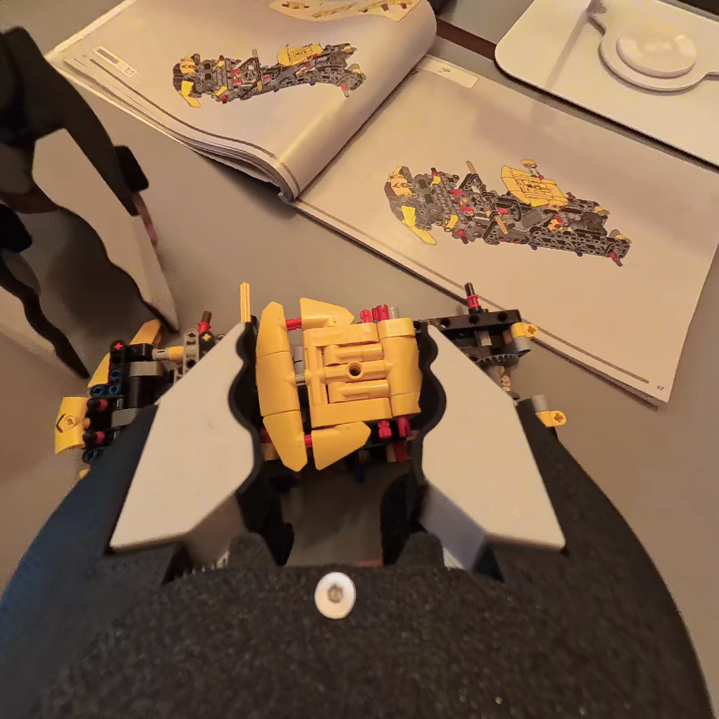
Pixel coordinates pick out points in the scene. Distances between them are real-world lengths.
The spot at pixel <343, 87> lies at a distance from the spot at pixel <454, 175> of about 9.9 cm.
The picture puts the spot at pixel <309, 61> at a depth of 25.5 cm.
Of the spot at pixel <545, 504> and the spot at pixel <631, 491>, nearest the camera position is the spot at pixel <545, 504>.
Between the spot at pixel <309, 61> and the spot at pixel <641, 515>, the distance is 36.4 cm.
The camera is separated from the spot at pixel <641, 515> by 18.6 cm.
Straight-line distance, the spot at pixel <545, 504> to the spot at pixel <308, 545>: 13.8 cm.
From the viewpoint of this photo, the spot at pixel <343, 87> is 23.7 cm away.
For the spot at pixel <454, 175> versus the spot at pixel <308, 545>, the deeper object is the spot at pixel <454, 175>.
